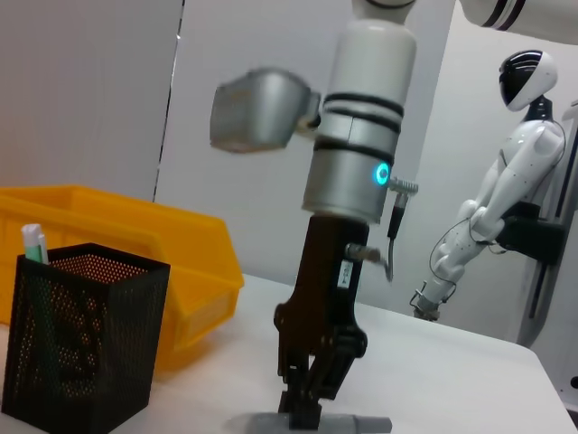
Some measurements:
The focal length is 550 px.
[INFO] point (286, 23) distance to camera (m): 0.81
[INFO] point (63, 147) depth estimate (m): 0.87
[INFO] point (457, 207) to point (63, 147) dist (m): 1.89
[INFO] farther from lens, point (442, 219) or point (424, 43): point (442, 219)
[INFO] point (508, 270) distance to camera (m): 2.41
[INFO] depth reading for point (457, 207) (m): 2.41
